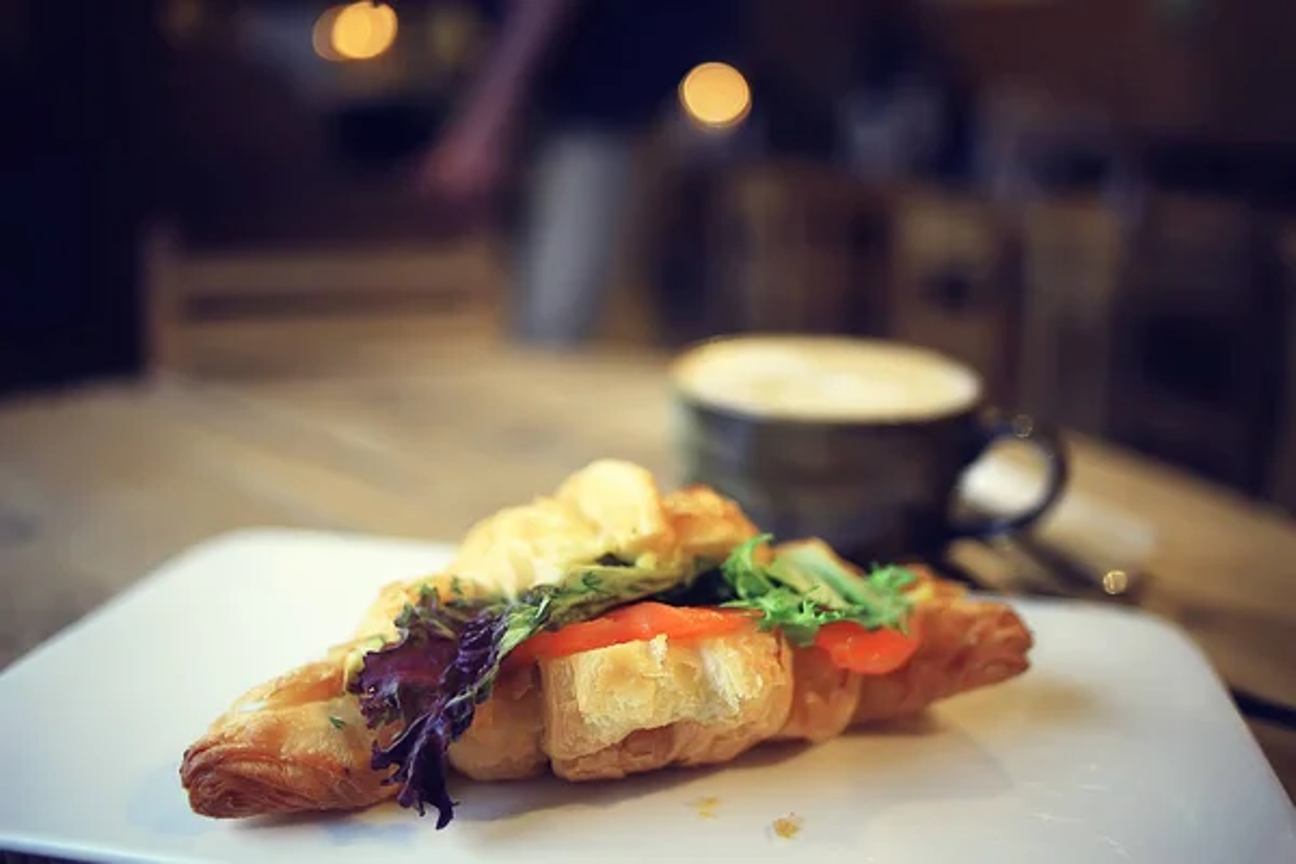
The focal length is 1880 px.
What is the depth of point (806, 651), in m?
0.43
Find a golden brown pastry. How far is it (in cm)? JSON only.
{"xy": [597, 683], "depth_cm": 40.8}
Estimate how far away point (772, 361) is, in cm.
59.9
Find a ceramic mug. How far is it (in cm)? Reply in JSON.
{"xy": [847, 439], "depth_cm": 52.1}
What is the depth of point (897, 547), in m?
0.53
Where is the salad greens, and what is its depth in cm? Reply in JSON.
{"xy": [495, 627], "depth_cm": 41.4}
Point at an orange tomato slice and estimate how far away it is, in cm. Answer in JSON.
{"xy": [633, 629], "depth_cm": 41.9}
